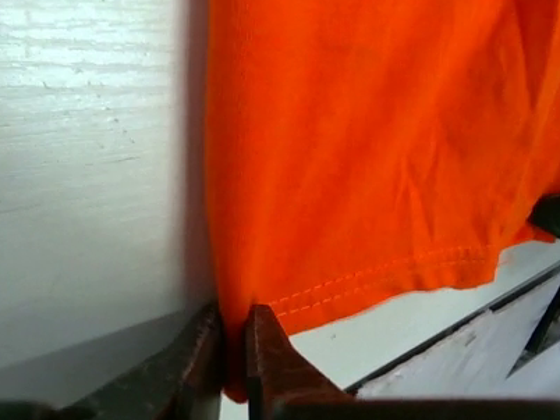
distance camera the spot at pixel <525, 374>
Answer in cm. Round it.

~44 cm

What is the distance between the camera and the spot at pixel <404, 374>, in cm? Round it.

~25 cm

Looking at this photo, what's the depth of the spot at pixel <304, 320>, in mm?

~166 mm

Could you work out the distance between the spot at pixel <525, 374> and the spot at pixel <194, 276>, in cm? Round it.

~39 cm

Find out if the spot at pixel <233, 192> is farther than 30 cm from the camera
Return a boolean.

false

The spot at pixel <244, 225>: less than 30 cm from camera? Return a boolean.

true

